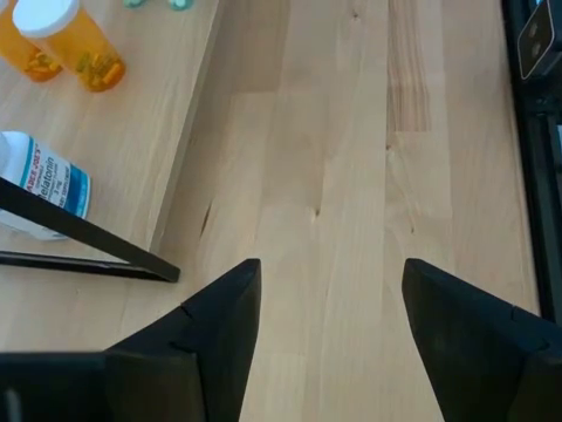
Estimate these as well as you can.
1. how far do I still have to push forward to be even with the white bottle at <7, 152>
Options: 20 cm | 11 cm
11 cm
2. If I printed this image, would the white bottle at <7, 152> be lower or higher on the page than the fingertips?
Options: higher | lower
higher
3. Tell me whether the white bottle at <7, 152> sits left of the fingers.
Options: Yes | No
Yes
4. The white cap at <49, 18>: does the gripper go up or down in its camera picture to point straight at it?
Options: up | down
up
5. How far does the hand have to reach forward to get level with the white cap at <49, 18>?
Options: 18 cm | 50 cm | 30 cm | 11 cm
18 cm
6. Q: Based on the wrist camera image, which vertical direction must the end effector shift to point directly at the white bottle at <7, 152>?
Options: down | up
up
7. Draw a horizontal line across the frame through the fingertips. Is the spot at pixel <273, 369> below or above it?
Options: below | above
below
